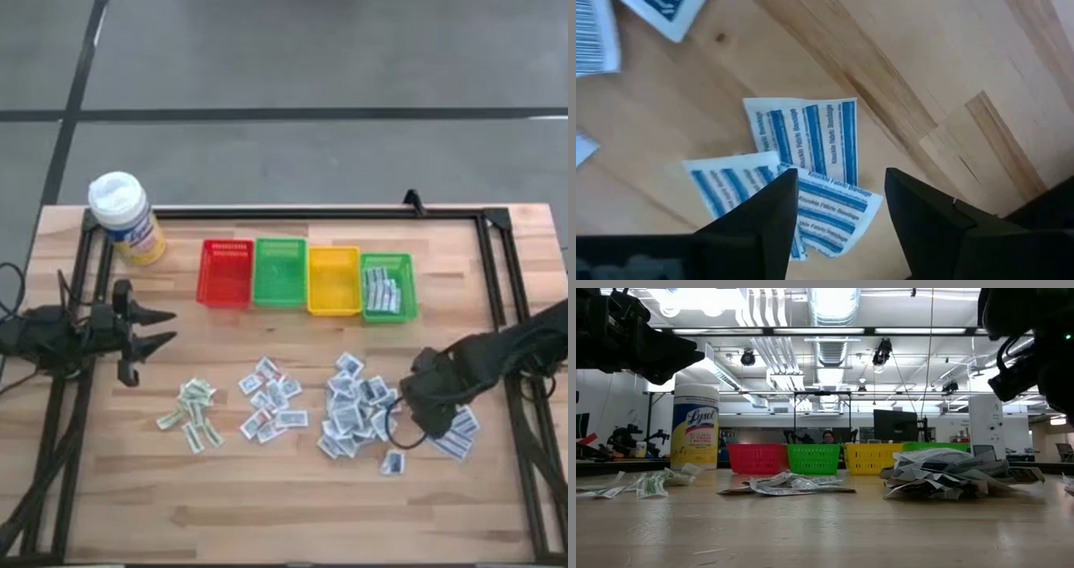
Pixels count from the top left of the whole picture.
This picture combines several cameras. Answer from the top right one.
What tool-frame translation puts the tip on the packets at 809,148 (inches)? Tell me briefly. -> Roughly 0.7 in left, 0.1 in up and 1.3 in forward.
